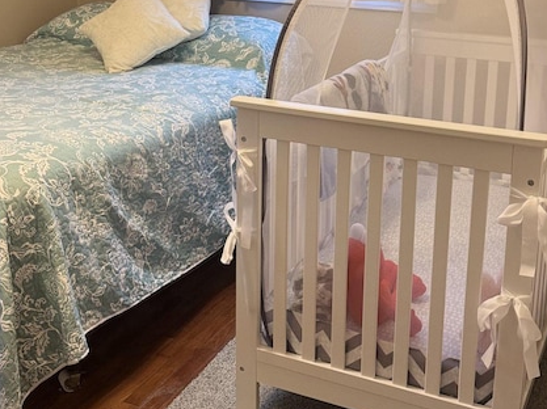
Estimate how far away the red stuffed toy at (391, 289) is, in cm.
206.1
